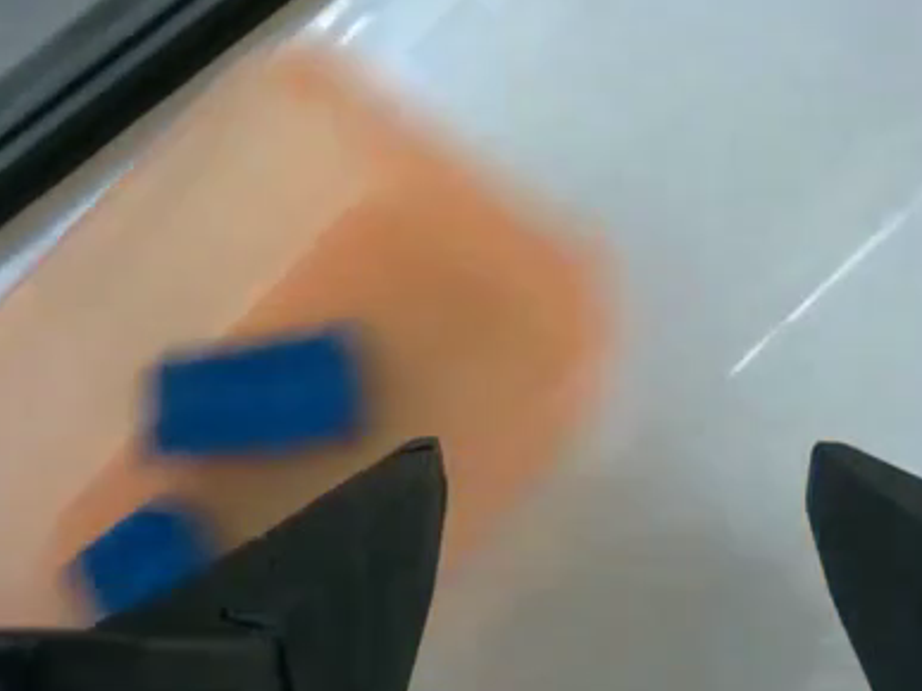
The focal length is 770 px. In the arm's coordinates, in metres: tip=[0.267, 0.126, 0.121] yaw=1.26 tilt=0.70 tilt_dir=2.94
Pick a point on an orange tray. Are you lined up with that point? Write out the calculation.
Orange tray: at (268, 475)
Going straight down, the gripper lands at: (636, 547)
Error right in the image ≈ -0.116 m
Error up in the image ≈ 0.024 m
Image right, in the arm's axes = (cos(yaw), sin(yaw)) = (cos(1.26), sin(1.26)) = (0.306, 0.952)
Image up, in the arm's axes = (-sin(yaw), cos(yaw)) = (-0.952, 0.306)
Move = error right × image right + error up × image up = -0.116 × (0.306, 0.952) + 0.024 × (-0.952, 0.306) = (-0.058, -0.103) m
New position = tip + move = (0.267, 0.126) + (-0.058, -0.103) = (0.209, 0.023) m
Length of the move = √((-0.058)² + (-0.103)²) = 0.118 m
Lined up (within 0.02 m)? 0.118 ≥ 0.02, so no
